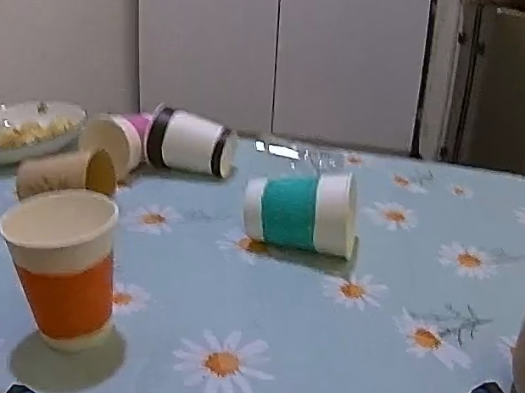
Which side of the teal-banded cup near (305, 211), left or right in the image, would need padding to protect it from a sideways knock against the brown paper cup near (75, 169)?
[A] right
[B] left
[B] left
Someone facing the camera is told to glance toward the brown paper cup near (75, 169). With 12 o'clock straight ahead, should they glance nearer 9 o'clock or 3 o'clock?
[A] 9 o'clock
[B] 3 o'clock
[B] 3 o'clock
